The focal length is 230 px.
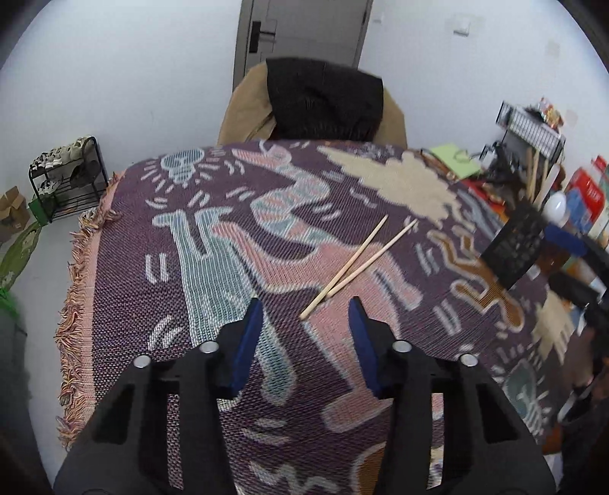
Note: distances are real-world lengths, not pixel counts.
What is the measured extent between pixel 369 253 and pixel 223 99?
4.988ft

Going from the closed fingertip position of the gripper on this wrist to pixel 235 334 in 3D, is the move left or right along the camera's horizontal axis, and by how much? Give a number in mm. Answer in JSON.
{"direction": "left", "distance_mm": 29}

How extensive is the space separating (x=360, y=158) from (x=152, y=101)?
1.448 metres

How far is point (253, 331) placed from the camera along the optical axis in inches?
3.95

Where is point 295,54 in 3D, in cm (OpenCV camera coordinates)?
(-6.1, -125.8, 118.0)

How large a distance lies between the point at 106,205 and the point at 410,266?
0.409 meters

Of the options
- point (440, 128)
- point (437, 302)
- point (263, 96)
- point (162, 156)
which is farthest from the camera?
point (440, 128)

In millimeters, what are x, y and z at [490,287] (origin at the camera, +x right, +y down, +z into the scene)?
(260, 60, 246)

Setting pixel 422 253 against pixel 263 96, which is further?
pixel 263 96

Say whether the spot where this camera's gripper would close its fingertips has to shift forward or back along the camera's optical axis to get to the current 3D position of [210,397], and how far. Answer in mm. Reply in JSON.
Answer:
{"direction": "back", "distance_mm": 76}

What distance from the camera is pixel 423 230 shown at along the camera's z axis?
30.0 centimetres

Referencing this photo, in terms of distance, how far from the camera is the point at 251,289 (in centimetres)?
20.1

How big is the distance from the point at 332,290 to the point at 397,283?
76 millimetres

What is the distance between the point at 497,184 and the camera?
1.549ft

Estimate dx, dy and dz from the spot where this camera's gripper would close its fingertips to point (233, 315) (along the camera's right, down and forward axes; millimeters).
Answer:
(-58, 24, 51)

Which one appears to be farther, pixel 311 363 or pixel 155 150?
pixel 155 150

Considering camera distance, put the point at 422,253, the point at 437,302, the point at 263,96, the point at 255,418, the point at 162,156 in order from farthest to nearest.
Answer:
the point at 263,96 → the point at 162,156 → the point at 422,253 → the point at 437,302 → the point at 255,418

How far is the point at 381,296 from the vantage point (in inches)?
8.54

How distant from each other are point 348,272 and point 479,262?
221 millimetres

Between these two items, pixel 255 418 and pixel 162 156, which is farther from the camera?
pixel 162 156

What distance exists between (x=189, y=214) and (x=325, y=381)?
0.747 feet

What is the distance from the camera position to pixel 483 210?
1.283ft

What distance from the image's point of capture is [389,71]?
43.48 inches

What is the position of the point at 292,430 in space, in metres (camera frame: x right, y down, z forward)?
(-0.009, 0.130, 0.125)

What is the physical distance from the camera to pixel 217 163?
0.339 metres

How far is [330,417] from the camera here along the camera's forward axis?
5.32 inches

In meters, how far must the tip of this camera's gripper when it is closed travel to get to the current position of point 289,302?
0.072
